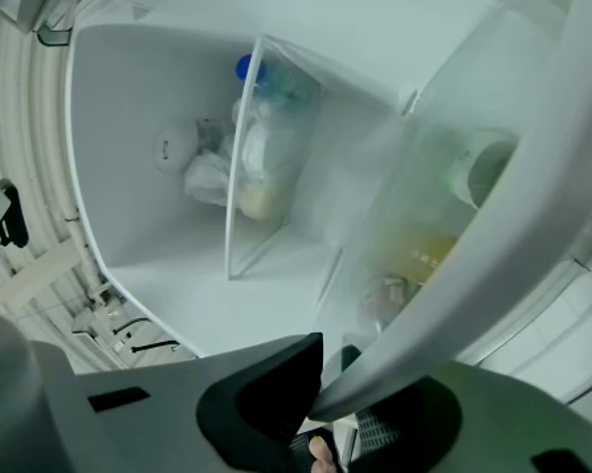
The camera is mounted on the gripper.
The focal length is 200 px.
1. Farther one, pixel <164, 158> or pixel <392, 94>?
pixel <164, 158>
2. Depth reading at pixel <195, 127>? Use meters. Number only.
0.401
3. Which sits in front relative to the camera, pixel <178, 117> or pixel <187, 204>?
pixel <178, 117>
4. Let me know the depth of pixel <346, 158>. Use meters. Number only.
0.476
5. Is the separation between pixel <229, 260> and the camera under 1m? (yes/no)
Yes.
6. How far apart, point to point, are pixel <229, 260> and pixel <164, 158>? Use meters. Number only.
0.249
